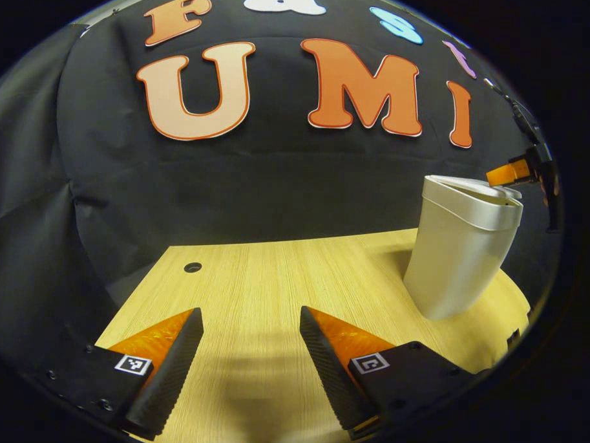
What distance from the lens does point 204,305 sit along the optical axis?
317 millimetres

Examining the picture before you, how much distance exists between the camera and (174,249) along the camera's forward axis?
1.585 feet

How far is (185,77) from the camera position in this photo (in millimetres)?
282

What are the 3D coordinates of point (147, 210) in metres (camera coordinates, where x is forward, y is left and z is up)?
(0.404, 0.352, 0.032)

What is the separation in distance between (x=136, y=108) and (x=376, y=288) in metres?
0.66

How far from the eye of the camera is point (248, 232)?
494 mm

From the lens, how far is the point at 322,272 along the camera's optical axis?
418 millimetres

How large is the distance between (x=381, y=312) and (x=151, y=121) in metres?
0.61

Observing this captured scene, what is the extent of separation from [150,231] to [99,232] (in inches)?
6.00

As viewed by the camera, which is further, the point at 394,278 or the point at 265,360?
the point at 394,278

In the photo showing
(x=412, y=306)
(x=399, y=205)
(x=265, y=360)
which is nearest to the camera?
(x=265, y=360)

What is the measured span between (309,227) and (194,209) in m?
0.28

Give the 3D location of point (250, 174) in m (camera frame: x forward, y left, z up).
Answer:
(0.416, 0.091, 0.112)

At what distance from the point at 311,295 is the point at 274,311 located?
0.243 feet

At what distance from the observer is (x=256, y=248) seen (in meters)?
0.51

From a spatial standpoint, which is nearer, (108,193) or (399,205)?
(108,193)

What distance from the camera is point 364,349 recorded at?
85 mm

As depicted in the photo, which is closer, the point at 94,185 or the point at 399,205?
the point at 94,185

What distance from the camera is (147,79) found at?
255 millimetres

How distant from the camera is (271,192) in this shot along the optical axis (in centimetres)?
44.5

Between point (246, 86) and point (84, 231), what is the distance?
1.847ft

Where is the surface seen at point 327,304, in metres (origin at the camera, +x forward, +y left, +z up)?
(0.330, -0.062, -0.161)

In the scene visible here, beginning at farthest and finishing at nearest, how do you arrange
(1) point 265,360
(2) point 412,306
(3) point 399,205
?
1. (3) point 399,205
2. (2) point 412,306
3. (1) point 265,360
